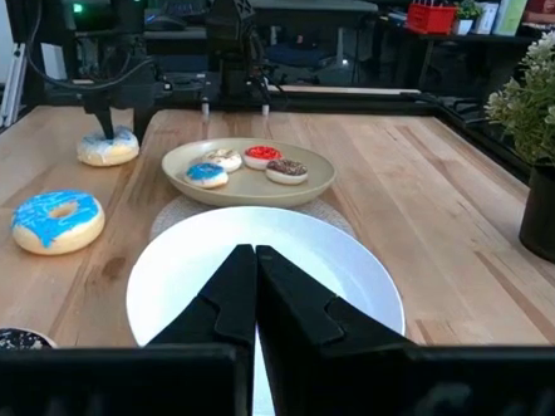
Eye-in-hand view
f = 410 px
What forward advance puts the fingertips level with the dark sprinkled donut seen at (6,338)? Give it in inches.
4.1 in.

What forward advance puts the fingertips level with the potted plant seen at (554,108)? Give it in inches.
8.6 in.

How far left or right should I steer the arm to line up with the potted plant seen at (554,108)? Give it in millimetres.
246 mm to the right.

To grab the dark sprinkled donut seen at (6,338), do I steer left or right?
Left.

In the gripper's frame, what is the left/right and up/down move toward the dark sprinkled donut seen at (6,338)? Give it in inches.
5.5 in to the left / 4.5 in down.

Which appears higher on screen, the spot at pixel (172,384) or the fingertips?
The fingertips.

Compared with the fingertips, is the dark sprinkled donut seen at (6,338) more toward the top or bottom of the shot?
Bottom.

